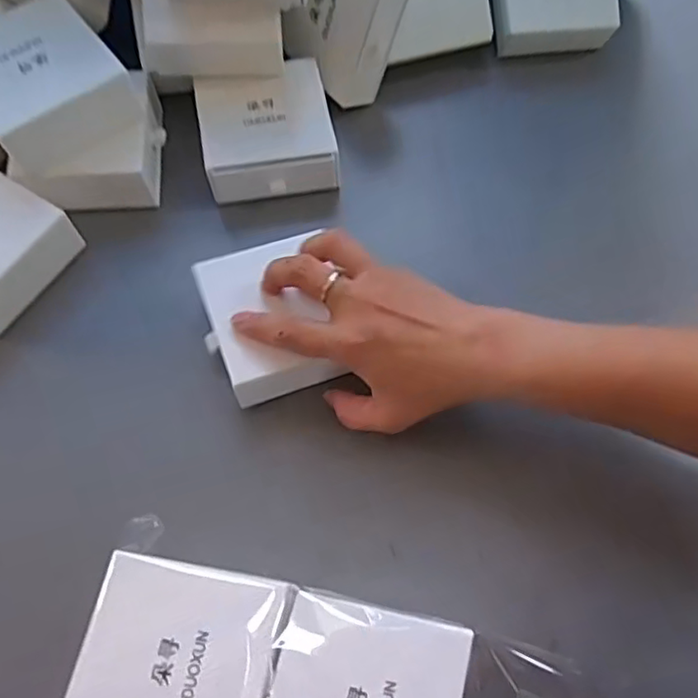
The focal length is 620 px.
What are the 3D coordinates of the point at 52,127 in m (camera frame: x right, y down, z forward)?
(-0.192, -0.139, 0.449)

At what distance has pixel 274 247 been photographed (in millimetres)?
435

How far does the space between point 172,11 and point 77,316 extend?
215 millimetres

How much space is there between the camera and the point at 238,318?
39.7 cm

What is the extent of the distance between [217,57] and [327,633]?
1.344 feet

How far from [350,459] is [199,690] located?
16.3 cm

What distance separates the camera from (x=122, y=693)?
0.897 feet

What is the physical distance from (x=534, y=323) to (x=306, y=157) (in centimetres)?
21.4

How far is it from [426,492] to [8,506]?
0.883 feet

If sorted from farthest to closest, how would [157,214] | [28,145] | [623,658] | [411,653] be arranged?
1. [157,214]
2. [28,145]
3. [623,658]
4. [411,653]

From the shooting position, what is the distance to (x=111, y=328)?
0.456 m

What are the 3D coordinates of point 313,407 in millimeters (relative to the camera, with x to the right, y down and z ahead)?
(-22, 42, 410)

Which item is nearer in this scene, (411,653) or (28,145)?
(411,653)

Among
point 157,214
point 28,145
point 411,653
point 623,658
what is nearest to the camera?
point 411,653

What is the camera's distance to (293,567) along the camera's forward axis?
0.368 meters

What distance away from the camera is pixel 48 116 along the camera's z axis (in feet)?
1.461

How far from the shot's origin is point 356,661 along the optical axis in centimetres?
27.8

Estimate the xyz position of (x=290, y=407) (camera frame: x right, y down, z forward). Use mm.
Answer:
(-38, 43, 413)

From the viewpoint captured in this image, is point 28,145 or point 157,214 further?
point 157,214

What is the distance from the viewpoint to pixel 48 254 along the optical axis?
45.2 cm

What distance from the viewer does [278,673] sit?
0.912ft

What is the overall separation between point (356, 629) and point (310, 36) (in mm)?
440
